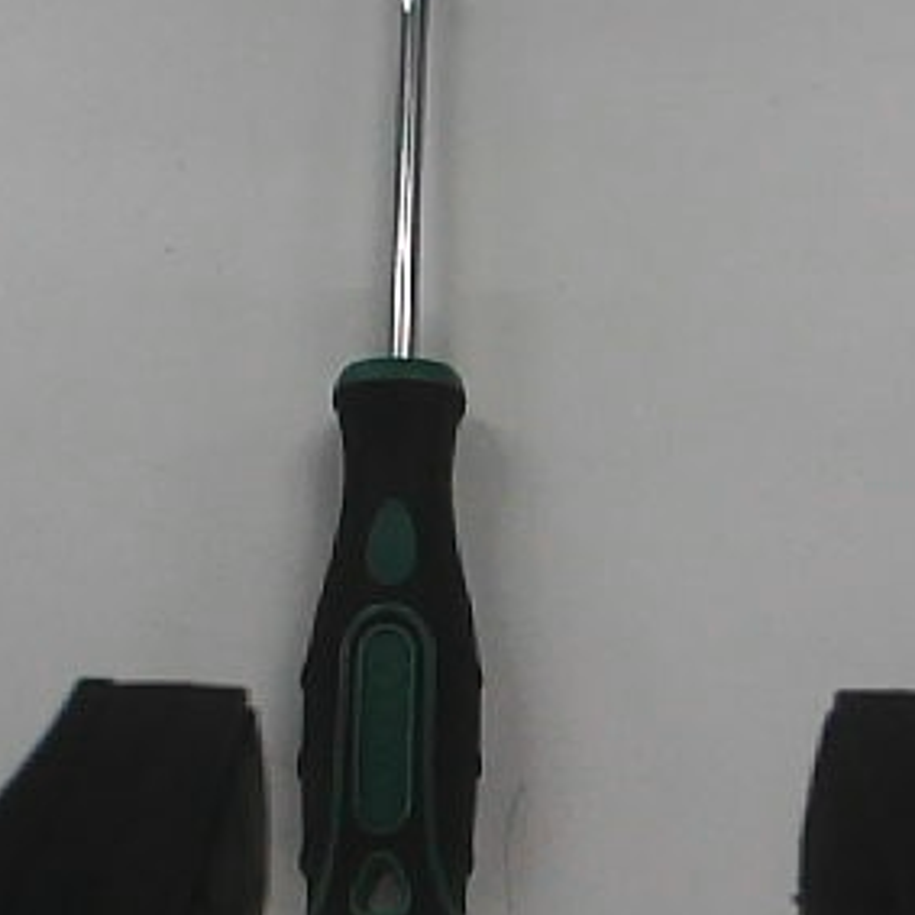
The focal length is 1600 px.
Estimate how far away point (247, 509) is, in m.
0.311
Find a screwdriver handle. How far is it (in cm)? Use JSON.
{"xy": [392, 674], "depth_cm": 27.3}
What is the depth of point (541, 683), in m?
0.298
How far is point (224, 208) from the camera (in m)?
0.331
